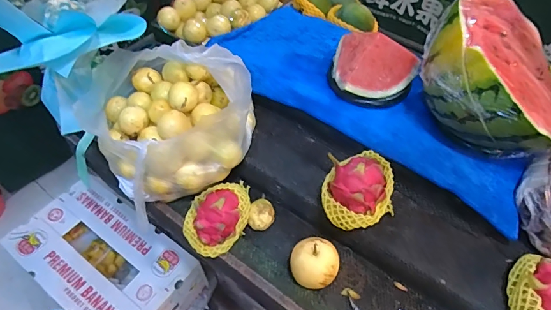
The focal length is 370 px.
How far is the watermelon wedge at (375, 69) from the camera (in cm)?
65.0
